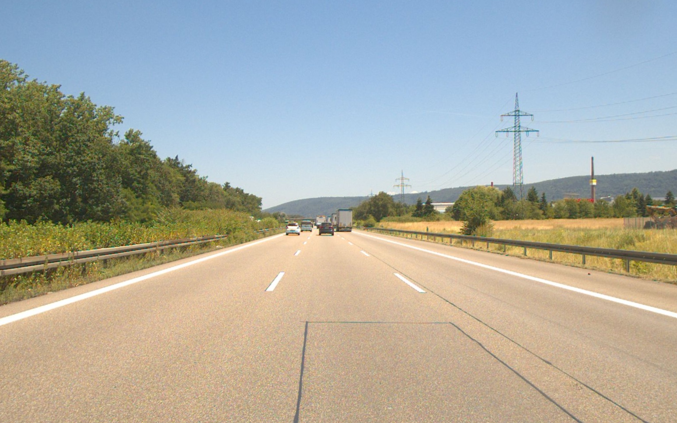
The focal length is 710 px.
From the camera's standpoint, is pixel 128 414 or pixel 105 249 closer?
pixel 128 414

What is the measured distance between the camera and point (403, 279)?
1951 cm

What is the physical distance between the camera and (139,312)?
39.4ft

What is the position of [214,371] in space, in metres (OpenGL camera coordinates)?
(-1.27, -1.57, -7.23)

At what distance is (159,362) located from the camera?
25.3 feet

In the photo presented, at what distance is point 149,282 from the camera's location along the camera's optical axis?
58.4 feet

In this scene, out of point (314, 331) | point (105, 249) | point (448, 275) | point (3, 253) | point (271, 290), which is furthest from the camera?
point (105, 249)

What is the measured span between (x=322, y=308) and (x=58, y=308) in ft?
15.1

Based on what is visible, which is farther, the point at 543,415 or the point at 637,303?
the point at 637,303

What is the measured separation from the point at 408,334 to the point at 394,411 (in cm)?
405

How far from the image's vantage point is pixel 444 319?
37.8 feet

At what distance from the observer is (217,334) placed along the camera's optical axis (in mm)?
9652

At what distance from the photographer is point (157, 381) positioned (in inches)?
267

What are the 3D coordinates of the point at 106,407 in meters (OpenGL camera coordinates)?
(-1.92, -1.54, -5.81)

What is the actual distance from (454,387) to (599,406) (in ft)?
4.21

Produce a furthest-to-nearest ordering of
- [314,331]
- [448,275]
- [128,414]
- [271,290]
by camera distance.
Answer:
[448,275]
[271,290]
[314,331]
[128,414]

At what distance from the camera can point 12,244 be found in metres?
14.0

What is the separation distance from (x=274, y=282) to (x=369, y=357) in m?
10.1

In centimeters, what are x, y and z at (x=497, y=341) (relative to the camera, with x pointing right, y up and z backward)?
(209, -164, -930)

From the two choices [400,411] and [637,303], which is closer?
[400,411]

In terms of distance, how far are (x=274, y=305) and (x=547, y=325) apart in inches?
196

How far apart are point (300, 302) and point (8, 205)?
240 feet

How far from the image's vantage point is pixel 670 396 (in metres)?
6.36
